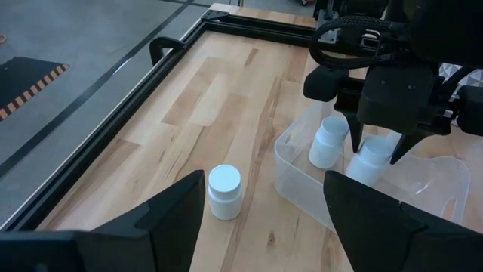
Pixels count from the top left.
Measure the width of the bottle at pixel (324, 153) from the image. 39 mm.
